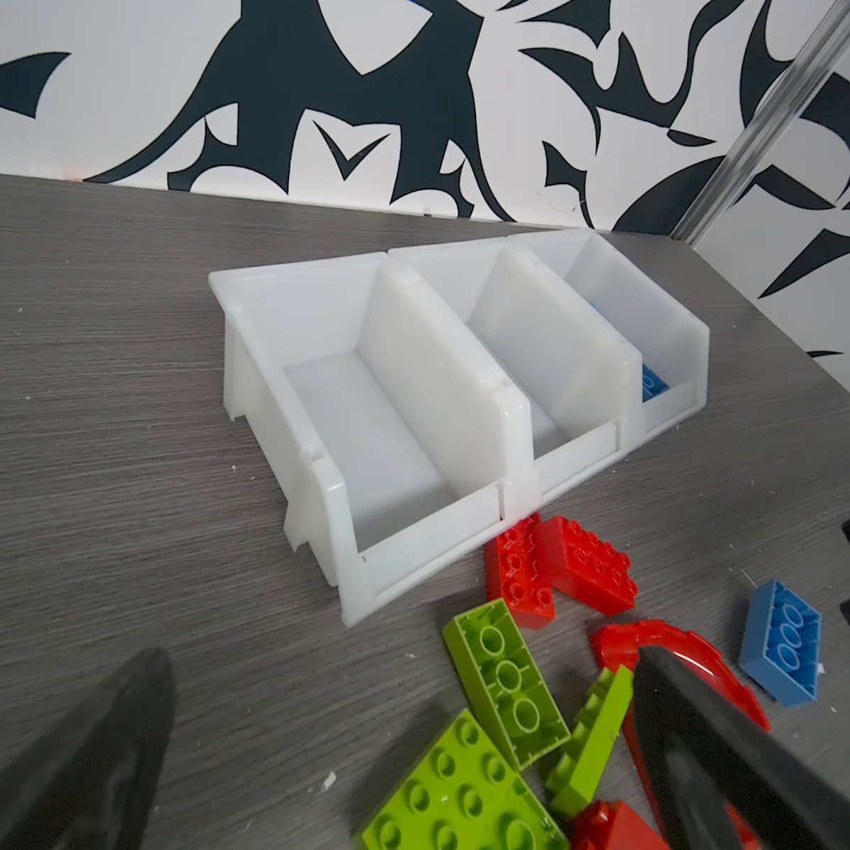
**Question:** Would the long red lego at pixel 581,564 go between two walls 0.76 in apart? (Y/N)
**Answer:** N

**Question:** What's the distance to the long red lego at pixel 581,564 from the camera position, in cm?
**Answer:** 27.4

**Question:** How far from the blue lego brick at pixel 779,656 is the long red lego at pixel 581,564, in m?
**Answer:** 0.134

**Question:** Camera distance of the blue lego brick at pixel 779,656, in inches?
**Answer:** 11.2

